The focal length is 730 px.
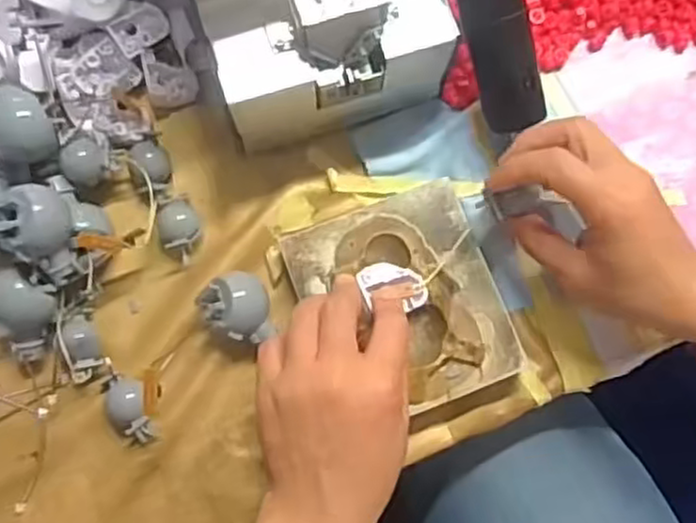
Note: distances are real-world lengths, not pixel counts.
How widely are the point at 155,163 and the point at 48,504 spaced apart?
20.2 cm

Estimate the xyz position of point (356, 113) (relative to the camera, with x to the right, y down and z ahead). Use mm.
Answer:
(5, -90, 441)

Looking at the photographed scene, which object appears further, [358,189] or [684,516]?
[684,516]

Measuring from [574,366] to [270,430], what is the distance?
7.36 inches

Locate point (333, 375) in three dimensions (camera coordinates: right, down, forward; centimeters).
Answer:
(-0.7, 5.2, 32.8)

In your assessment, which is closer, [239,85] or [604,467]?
[239,85]

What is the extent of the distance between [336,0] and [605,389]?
908 mm

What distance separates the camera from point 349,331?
1.119 feet

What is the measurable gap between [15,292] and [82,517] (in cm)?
13.1

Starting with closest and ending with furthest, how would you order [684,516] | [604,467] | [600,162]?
[600,162], [604,467], [684,516]

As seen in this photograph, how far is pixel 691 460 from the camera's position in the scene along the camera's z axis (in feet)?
3.340

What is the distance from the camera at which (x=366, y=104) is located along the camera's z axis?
0.441 metres

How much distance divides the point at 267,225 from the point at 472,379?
146 millimetres

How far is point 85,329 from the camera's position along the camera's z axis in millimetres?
409

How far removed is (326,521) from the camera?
1.071 ft

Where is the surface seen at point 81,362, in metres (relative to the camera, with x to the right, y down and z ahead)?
(-0.146, 0.056, 0.399)

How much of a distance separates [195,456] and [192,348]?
60mm

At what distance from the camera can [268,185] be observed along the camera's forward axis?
0.439 metres

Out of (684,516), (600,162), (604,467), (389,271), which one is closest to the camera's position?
(600,162)

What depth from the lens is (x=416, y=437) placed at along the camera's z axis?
41.2cm

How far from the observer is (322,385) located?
32.7 centimetres

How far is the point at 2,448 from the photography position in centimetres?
40.6
